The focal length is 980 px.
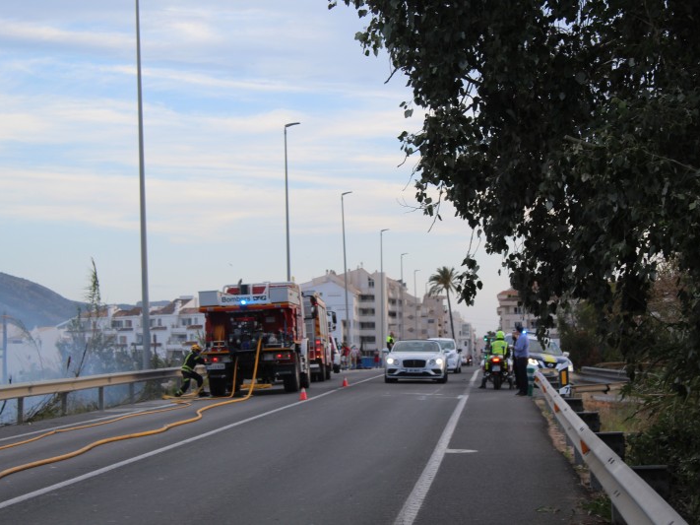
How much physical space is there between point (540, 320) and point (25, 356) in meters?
29.2

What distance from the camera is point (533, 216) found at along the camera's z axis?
890 centimetres

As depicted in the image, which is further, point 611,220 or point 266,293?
point 266,293

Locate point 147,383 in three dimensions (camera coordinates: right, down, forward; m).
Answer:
(-5.70, 3.41, 27.74)

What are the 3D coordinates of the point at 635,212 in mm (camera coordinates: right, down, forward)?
(1790, -315, 6155)

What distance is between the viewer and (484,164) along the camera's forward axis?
9020 millimetres

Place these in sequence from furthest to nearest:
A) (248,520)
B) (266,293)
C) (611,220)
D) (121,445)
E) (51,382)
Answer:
1. (266,293)
2. (51,382)
3. (121,445)
4. (248,520)
5. (611,220)

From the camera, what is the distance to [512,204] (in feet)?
28.6

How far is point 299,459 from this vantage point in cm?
1212

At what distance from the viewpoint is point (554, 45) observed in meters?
8.35

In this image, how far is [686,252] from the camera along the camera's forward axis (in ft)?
20.0

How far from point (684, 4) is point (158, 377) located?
2129cm

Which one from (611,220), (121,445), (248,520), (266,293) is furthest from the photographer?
(266,293)

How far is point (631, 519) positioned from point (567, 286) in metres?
3.51

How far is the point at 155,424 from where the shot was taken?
17769mm

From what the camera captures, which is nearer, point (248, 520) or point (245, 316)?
point (248, 520)

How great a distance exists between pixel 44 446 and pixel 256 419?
4.66 metres

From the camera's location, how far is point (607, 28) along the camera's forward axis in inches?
326

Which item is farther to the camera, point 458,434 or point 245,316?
point 245,316

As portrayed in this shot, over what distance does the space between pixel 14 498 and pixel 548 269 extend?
215 inches

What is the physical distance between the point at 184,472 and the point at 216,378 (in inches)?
622

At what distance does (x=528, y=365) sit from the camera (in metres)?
28.5

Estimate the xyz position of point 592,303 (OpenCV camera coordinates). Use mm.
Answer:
(1891, 323, 7670)
